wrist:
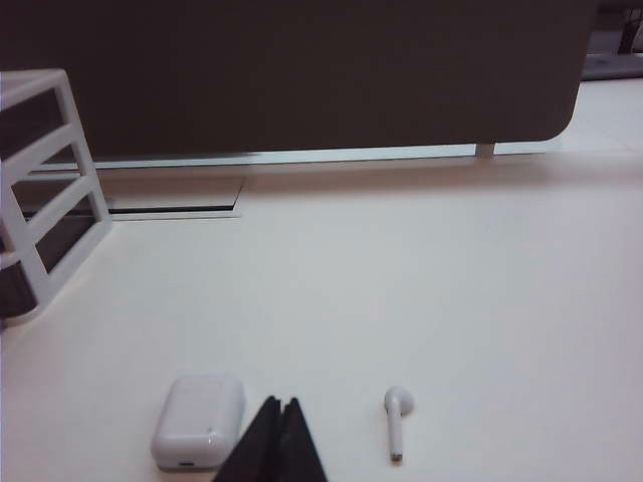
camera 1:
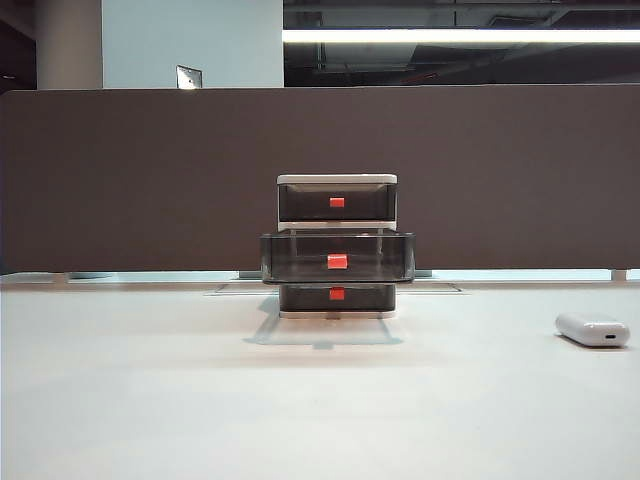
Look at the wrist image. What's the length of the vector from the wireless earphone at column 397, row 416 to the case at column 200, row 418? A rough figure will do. 11 cm
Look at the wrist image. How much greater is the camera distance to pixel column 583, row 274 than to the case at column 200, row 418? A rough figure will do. 13 cm
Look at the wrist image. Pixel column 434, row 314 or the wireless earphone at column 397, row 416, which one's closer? the wireless earphone at column 397, row 416
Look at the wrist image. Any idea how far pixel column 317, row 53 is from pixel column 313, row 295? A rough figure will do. 31 cm
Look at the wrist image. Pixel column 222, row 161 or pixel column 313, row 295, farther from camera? pixel column 222, row 161
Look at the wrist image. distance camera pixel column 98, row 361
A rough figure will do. 31 cm
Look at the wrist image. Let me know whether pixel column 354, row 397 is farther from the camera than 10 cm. yes
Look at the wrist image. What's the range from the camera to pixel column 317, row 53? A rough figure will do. 53 cm
